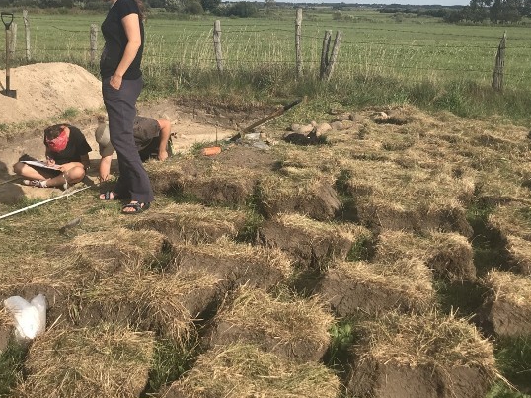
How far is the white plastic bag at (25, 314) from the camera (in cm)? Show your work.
Opposite edges: (19, 296), (19, 340)
True size ~ 24.4 cm
Apparent size = 340 - 296 = 44 px
Focal length ~ 560 px
Depth = focal length * true size / apparent size = 560 * 24.4 / 44 = 310.5 cm
